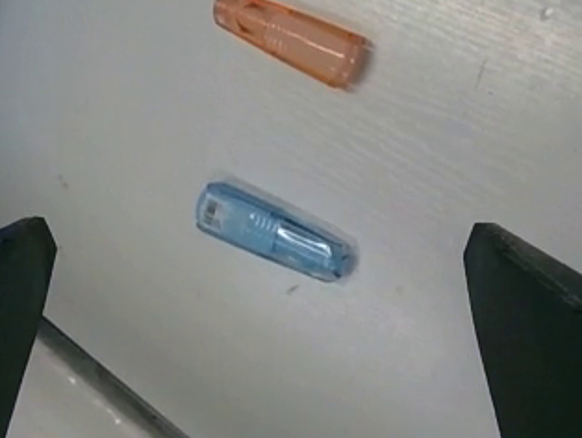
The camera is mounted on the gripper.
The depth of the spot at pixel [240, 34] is 35.6 cm.
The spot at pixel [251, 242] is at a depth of 36.2 cm.
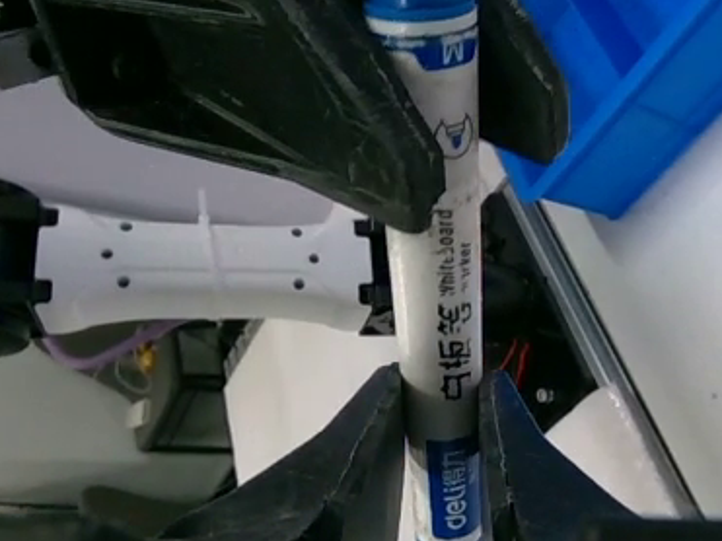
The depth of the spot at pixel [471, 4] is 10.6 cm.
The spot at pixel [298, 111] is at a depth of 11.4 cm.
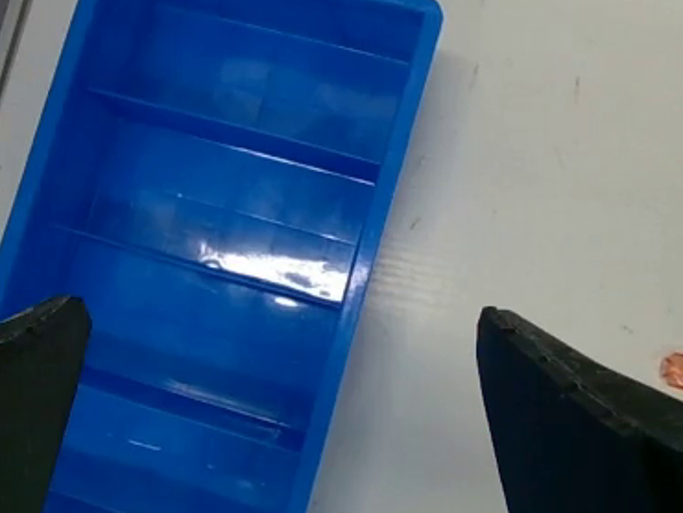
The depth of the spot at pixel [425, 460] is 44.7 cm.
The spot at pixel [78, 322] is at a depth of 14.9 cm.
